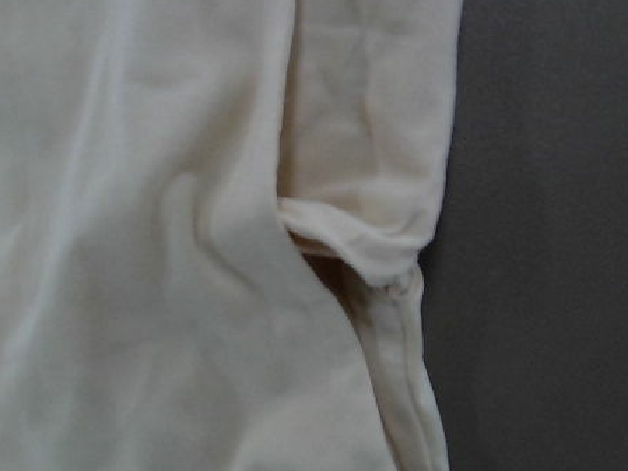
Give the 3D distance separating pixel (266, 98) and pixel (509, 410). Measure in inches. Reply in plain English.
Approximately 3.6 in.
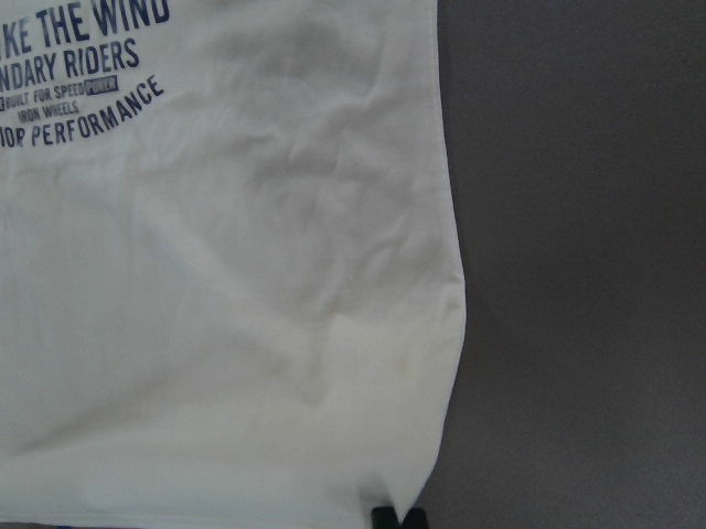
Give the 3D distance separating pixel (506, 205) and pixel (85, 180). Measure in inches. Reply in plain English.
Approximately 8.0 in.
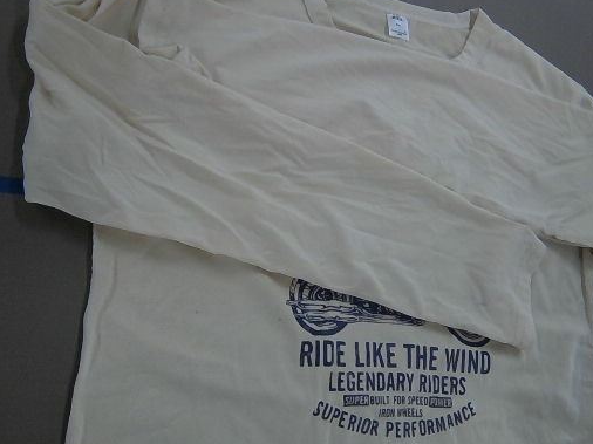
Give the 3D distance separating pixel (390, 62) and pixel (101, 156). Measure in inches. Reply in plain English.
Approximately 9.6 in.
